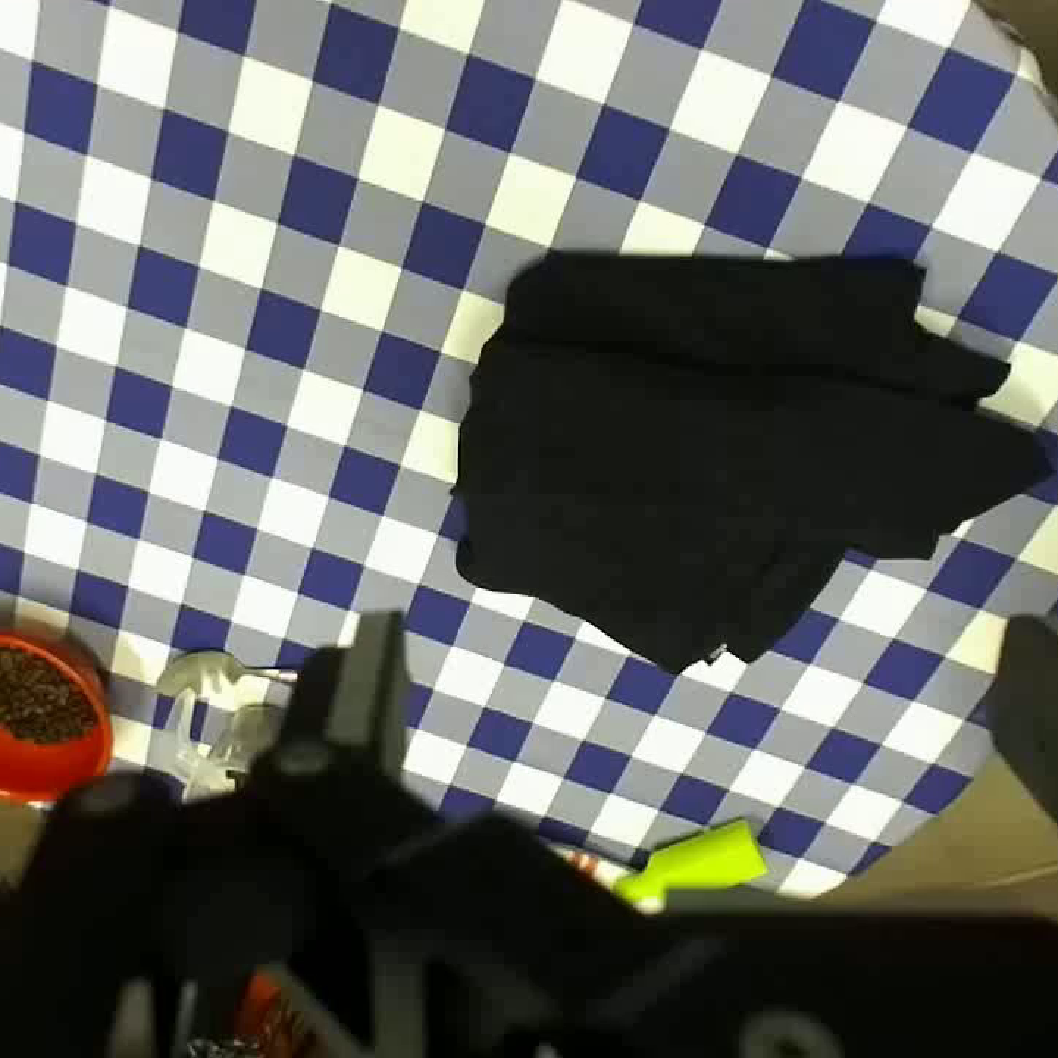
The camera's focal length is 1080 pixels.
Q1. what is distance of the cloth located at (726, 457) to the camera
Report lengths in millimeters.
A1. ~688 mm

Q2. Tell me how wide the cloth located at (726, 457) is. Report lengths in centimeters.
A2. ~37.8 cm

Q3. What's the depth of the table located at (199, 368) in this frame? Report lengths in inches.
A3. ~29.2 in

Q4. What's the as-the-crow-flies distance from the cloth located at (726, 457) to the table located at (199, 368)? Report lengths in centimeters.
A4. ~36.1 cm

